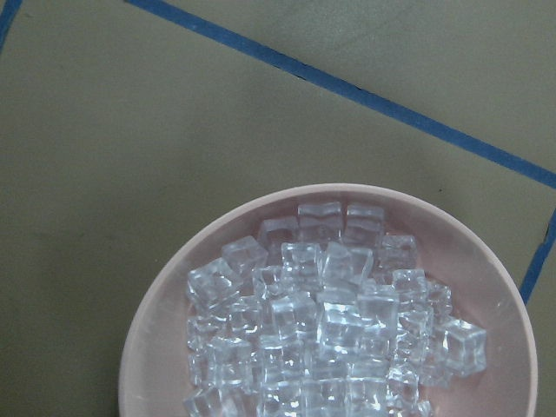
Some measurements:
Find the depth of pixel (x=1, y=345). Around 28.0 cm.
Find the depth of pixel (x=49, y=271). Around 27.7 cm.
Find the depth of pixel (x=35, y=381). Around 28.3 cm.
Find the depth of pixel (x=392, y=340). Around 23.4 cm.
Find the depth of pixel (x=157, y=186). Around 27.5 cm.
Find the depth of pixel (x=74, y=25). Around 26.4 cm.
